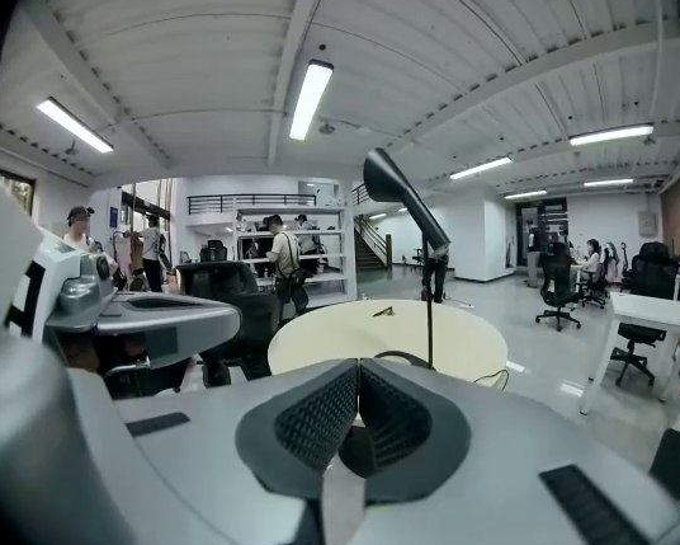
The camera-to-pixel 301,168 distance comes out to 11.8 feet.
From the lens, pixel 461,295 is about 12.1 feet away.
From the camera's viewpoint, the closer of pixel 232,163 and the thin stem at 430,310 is the thin stem at 430,310.
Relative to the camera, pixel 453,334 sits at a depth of 2.5 feet.
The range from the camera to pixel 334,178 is 12.6 feet.
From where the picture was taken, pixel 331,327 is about 3.2 feet away.
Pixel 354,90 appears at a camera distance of 5.5 feet.
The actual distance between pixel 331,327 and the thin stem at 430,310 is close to 2.0 feet.
